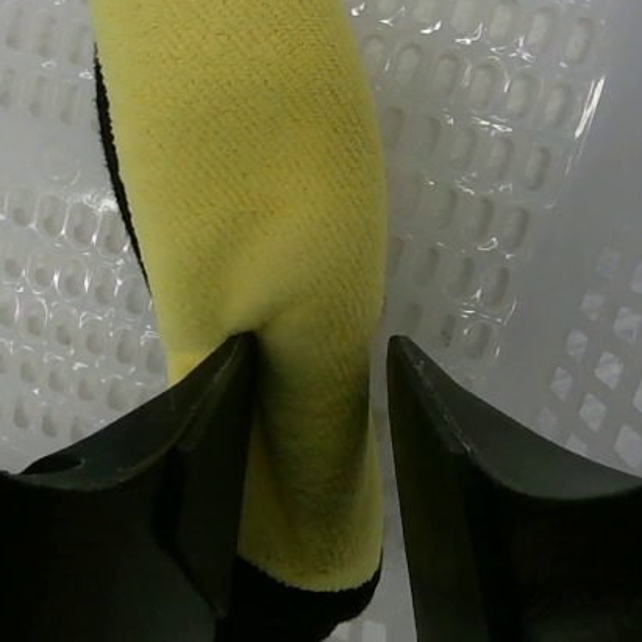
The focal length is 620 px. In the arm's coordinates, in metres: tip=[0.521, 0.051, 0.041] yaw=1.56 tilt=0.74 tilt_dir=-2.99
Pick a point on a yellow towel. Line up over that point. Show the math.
Yellow towel: pixel (252, 166)
Going straight down, the gripper lands at: (319, 350)
Offset right in the picture ≈ -0.009 m
Offset up in the picture ≈ 0.043 m
Picture right, in the arm's axes = (cos(yaw), sin(yaw)) = (cos(1.56), sin(1.56)) = (0.011, 1.000)
Picture up, in the arm's axes = (-sin(yaw), cos(yaw)) = (-1.000, 0.011)
Move = offset right · picture right + offset up · picture up = -0.009 · (0.011, 1.000) + 0.043 · (-1.000, 0.011) = (-0.043, -0.009) m
Goal = tip + move = (0.521, 0.051) + (-0.043, -0.009) = (0.478, 0.042) m
Distance to move = √((-0.043)² + (-0.009)²) = 0.044 m
Lined up to begin with (within 0.02 m)? 0.044 ≥ 0.02, so no
